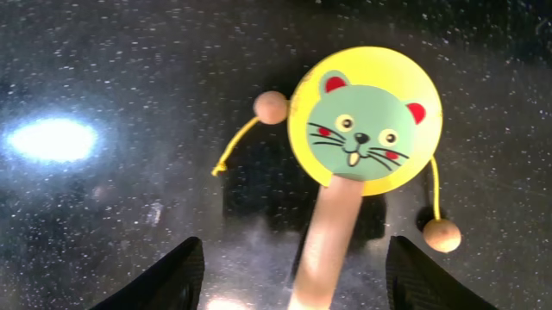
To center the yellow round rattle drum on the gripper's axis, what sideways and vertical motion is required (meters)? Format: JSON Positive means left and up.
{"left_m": -0.028, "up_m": 0.044}
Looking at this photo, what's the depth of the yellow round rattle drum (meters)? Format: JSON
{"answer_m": 0.091}
